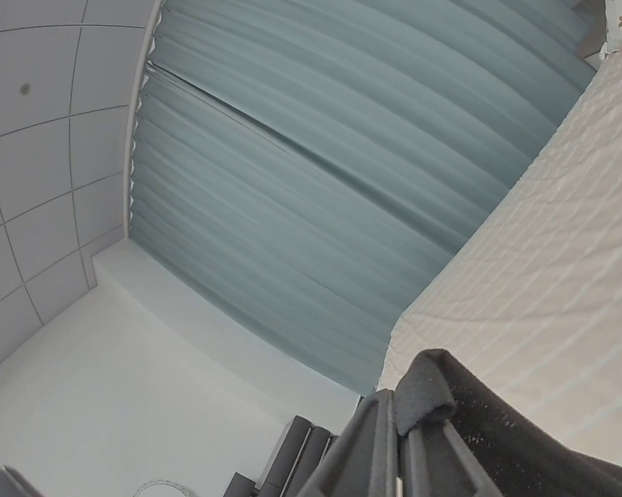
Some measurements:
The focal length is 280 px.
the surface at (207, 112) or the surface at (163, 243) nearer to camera The surface at (207, 112).
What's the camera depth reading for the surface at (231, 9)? 5 ft.
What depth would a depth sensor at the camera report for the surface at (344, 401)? 8 ft.
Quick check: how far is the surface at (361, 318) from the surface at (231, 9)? 7 ft.
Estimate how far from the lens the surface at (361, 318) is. 7 ft.
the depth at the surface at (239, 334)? 8 ft.
